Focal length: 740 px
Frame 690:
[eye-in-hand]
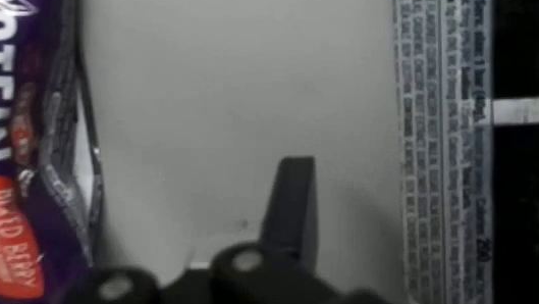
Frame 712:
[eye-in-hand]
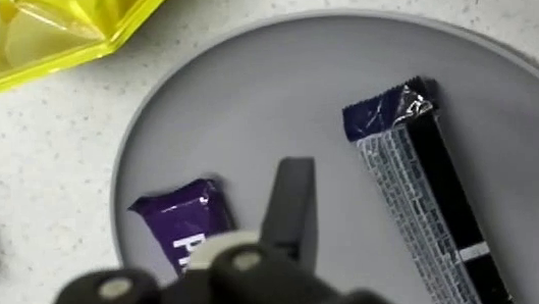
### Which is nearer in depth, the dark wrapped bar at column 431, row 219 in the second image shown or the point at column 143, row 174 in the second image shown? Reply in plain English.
Weighing the dark wrapped bar at column 431, row 219 in the second image shown against the point at column 143, row 174 in the second image shown for camera distance, the nearer is the dark wrapped bar at column 431, row 219 in the second image shown.

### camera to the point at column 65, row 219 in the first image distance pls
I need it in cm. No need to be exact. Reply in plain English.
The point at column 65, row 219 in the first image appears at a camera distance of 21cm.

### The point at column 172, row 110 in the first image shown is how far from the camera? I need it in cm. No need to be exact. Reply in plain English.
The point at column 172, row 110 in the first image shown has a depth from the camera of 22cm.

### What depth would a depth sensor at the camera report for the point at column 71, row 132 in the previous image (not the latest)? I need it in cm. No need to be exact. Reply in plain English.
Measured from the camera, the point at column 71, row 132 in the previous image (not the latest) is 22cm away.

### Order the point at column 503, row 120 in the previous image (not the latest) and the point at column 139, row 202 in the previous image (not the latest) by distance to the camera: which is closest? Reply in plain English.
Between the point at column 503, row 120 in the previous image (not the latest) and the point at column 139, row 202 in the previous image (not the latest), the one that comes first in depth is the point at column 503, row 120 in the previous image (not the latest).

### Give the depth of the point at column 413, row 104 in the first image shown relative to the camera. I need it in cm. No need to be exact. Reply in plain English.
The distance between the camera and the point at column 413, row 104 in the first image shown comes out to 18cm.

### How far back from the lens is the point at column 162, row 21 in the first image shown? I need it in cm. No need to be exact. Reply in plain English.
The point at column 162, row 21 in the first image shown sits 21cm from the camera.

